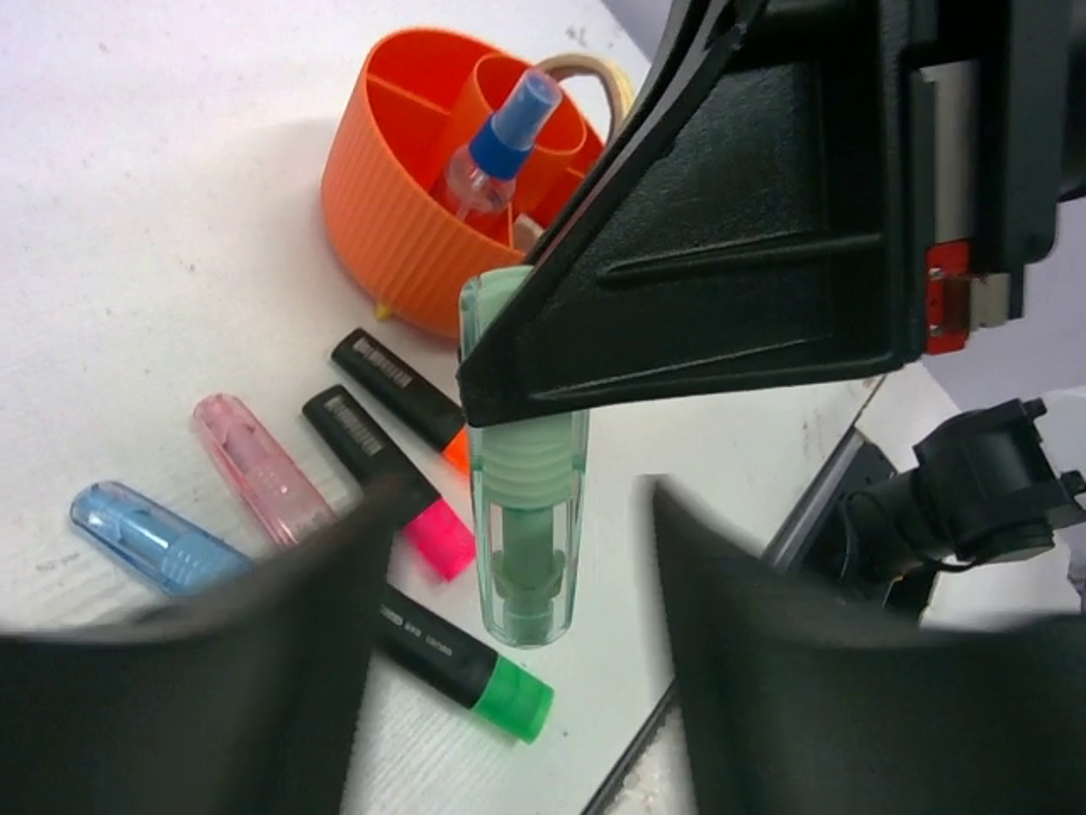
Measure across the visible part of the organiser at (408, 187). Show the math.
True size ~ 13.7 cm
Opposite edges: (351, 277), (520, 57)
Size in pixels = sqrt((520 - 351)**2 + (277 - 57)**2) = 277 px
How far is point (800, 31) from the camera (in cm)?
10.6
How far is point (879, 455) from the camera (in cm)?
56.4
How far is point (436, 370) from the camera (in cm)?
36.1
